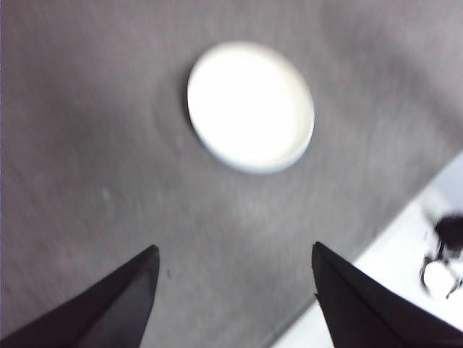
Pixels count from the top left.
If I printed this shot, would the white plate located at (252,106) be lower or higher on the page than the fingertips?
Higher.
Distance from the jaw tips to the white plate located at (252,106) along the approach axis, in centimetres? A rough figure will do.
42cm.
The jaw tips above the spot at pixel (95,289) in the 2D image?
Yes.
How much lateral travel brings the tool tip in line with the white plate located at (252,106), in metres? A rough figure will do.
Right by 0.02m.
